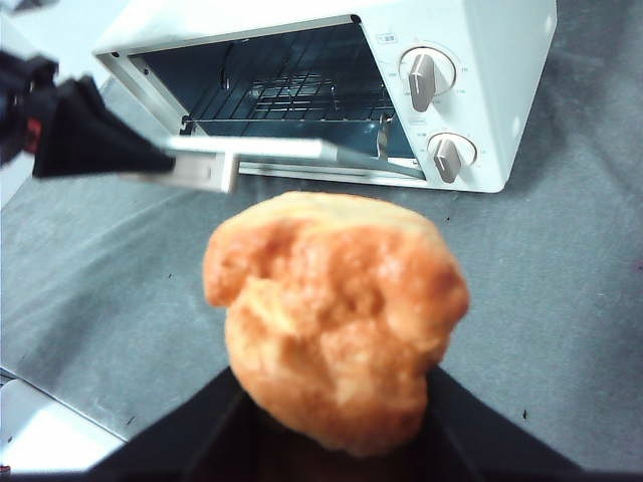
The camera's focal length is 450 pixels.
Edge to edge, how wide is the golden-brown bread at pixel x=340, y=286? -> 1.8 in.
